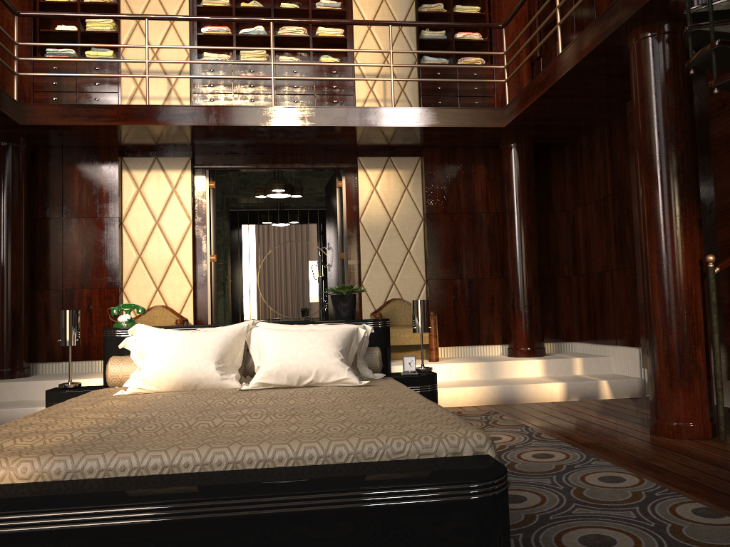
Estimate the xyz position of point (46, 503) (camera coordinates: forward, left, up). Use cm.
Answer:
(128, 64, -47)

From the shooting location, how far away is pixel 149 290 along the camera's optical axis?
5.52 m

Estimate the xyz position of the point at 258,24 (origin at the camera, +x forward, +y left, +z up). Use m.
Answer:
(6.18, 1.04, 2.44)

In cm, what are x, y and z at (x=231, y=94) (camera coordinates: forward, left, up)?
(579, 122, 164)

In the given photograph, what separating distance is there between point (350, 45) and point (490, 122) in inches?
66.3

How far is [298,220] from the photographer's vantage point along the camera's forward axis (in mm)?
7658

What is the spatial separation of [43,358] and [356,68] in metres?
3.75

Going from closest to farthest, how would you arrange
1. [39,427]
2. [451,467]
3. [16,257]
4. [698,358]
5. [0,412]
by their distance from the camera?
1. [451,467]
2. [39,427]
3. [698,358]
4. [0,412]
5. [16,257]

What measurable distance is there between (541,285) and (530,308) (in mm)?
509

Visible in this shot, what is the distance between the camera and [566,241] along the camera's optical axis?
233 inches

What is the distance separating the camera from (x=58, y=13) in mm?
4892

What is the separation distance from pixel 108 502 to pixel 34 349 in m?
4.60

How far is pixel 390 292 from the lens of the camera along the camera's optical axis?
579 centimetres

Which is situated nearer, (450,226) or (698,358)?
(698,358)

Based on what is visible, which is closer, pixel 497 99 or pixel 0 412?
pixel 0 412

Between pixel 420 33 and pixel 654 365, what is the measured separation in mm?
4302

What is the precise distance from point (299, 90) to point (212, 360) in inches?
150

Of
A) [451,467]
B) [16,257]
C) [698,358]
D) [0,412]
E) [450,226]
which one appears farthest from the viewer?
[450,226]

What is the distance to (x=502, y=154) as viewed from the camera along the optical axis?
5.62m

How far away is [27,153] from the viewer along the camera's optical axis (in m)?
5.15

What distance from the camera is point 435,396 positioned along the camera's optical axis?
3309 millimetres

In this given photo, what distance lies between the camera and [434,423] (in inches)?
68.4

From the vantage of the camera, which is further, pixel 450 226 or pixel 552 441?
pixel 450 226
